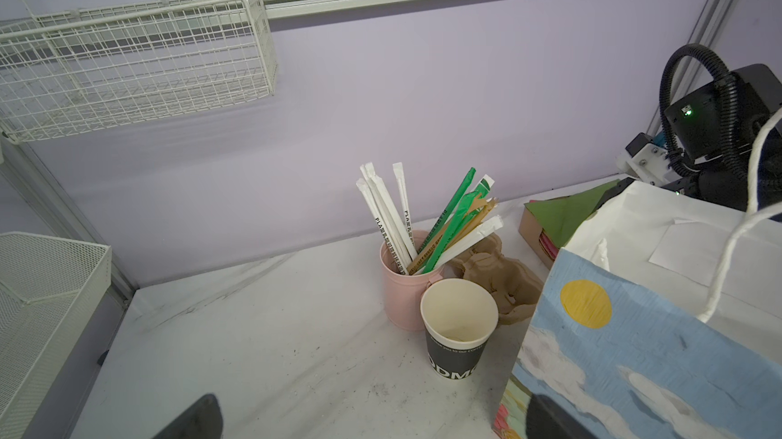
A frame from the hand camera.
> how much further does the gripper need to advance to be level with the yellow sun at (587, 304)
roughly 91 millimeters
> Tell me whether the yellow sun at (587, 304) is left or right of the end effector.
right
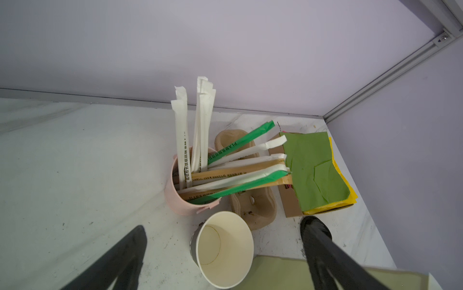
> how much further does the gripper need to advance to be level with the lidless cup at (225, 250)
roughly 119 millimeters
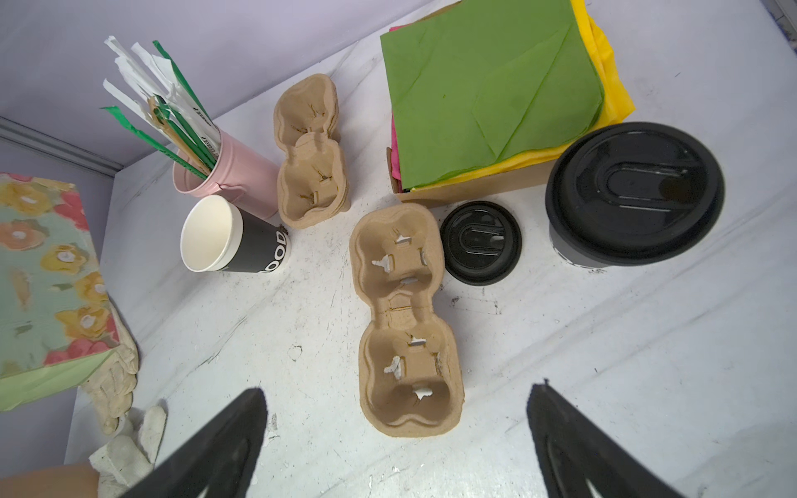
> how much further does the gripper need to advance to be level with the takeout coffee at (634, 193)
roughly 99 millimeters
